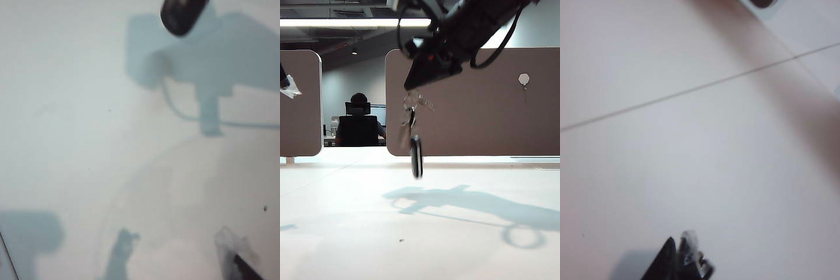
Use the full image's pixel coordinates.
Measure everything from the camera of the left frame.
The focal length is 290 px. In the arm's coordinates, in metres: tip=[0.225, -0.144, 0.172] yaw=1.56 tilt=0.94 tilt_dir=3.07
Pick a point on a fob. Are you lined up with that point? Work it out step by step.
Fob: at (184, 7)
Where the gripper would land if lowered straight down: (105, 269)
Gap right in the picture ≈ 0.047 m
Gap up in the picture ≈ 0.177 m
Picture right, in the arm's axes = (cos(yaw), sin(yaw)) = (cos(1.56), sin(1.56)) = (0.011, 1.000)
Picture up, in the arm's axes = (-sin(yaw), cos(yaw)) = (-1.000, 0.011)
Move = gap right × picture right + gap up × picture up = 0.047 × (0.011, 1.000) + 0.177 × (-1.000, 0.011) = (-0.176, 0.049) m
Goal = tip + move = (0.225, -0.144) + (-0.176, 0.049) = (0.049, -0.095) m
Length of the move = √((-0.176)² + 0.049²) = 0.183 m
Lined up (within 0.02 m)? 0.183 ≥ 0.02, so no
